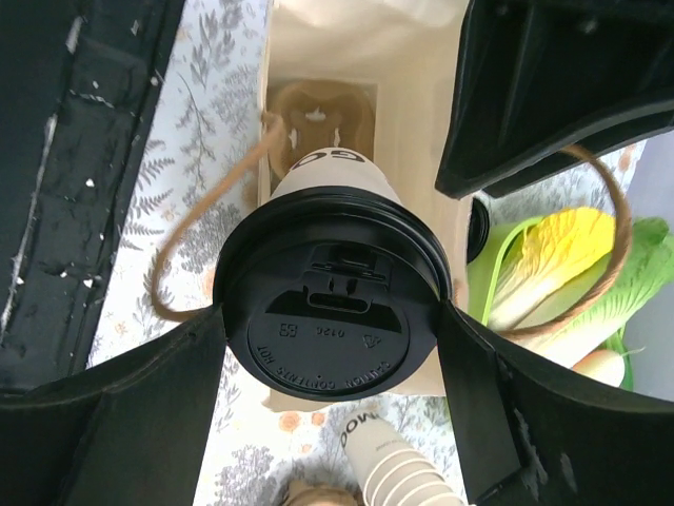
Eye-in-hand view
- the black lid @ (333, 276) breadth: 77 mm
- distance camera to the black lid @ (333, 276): 133 mm
